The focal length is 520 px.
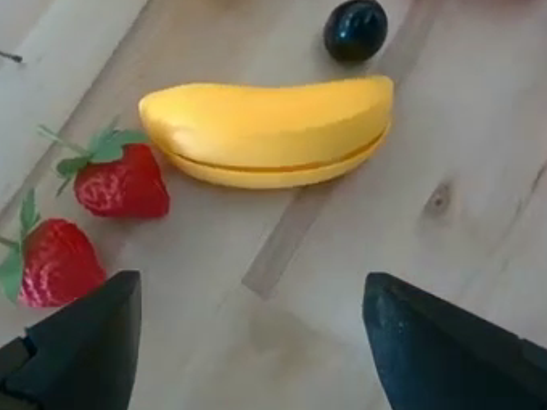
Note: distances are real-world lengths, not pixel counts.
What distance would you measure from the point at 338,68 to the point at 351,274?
83 millimetres

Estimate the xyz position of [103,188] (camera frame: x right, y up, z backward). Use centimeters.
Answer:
(-5.8, 0.5, -17.1)

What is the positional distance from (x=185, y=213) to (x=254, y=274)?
0.115ft

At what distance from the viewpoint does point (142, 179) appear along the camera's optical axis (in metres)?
0.18

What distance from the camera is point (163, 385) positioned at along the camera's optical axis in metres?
0.18

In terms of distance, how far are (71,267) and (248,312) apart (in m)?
0.07

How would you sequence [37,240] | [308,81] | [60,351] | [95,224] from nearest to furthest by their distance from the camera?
1. [60,351]
2. [37,240]
3. [95,224]
4. [308,81]

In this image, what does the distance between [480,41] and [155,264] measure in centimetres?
16.1

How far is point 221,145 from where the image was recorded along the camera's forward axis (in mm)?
176

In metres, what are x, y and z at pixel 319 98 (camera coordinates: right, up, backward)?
(0.015, 0.037, -0.184)

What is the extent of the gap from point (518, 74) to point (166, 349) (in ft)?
0.58

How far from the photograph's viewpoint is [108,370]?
0.08 m

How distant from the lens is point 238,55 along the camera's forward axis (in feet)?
0.71

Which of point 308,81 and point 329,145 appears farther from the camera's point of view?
point 308,81

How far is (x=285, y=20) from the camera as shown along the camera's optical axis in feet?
0.72

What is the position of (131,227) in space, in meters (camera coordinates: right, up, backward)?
(-0.055, -0.009, -0.195)

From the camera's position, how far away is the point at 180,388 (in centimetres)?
18.5

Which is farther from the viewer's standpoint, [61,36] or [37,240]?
[61,36]

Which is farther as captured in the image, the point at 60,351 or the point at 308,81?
the point at 308,81

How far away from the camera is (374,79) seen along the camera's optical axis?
0.651ft

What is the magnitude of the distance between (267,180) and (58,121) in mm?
90

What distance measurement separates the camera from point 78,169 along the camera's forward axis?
0.571 feet

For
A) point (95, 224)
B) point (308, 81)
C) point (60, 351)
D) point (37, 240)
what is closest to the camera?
point (60, 351)
